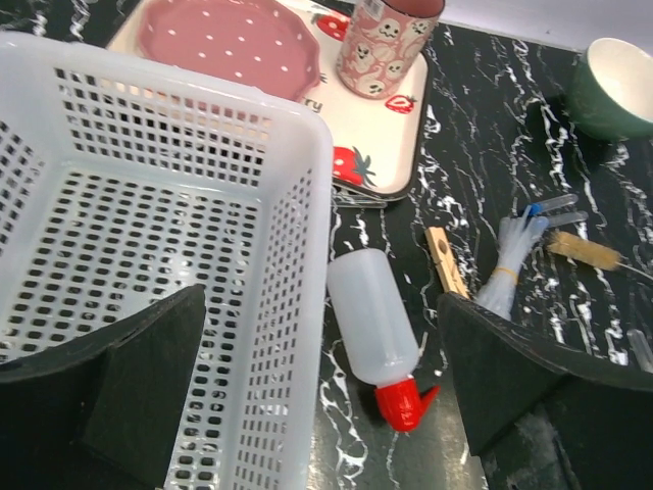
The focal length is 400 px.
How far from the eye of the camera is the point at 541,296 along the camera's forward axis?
1.461 ft

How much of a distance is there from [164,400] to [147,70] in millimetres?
268

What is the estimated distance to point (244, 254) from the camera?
1.232 ft

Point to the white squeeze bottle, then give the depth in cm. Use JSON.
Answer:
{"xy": [372, 322], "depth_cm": 32.8}

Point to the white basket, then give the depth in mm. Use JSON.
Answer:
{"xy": [204, 97], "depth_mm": 309}

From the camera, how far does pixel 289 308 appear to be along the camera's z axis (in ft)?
0.932

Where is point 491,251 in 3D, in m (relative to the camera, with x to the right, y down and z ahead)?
(0.186, 0.003, 0.451)

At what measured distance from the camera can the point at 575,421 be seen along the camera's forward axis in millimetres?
70

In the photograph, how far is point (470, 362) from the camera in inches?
4.64

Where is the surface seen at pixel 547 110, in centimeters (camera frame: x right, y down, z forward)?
(32.5, -20.4, 58.3)

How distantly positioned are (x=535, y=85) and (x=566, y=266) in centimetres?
30.0

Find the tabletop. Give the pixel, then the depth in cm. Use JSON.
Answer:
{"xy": [474, 143], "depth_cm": 51.4}

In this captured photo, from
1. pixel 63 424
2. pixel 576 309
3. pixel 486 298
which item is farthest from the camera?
pixel 576 309

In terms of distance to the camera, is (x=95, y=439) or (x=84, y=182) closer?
(x=95, y=439)

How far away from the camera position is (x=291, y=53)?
0.470m

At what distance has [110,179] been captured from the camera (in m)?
0.361

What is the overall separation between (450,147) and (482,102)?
11.1 centimetres

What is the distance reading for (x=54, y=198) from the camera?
0.340 metres

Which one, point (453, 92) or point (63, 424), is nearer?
point (63, 424)

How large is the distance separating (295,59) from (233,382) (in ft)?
1.197
